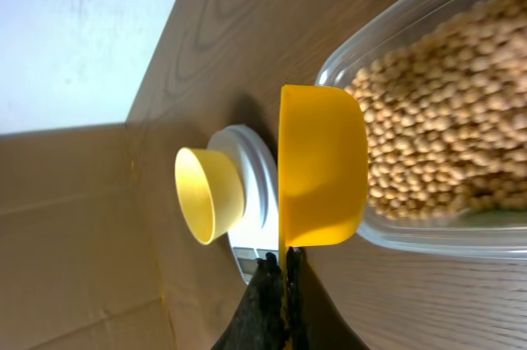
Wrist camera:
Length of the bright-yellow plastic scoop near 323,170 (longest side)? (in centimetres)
5.5 cm
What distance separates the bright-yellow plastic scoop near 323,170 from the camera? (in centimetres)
10.6 cm
